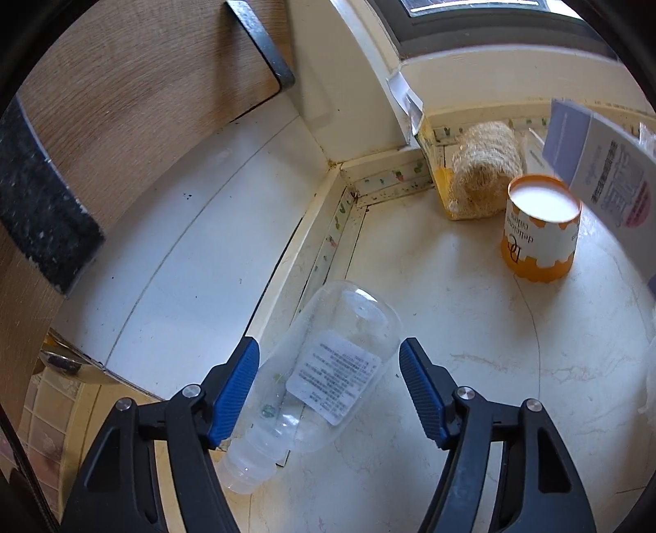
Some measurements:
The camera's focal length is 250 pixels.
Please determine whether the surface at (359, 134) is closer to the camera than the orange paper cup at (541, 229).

No.

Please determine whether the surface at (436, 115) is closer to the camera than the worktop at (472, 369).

No.

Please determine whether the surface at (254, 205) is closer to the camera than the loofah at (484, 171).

No.

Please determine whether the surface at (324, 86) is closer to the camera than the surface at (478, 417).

No.

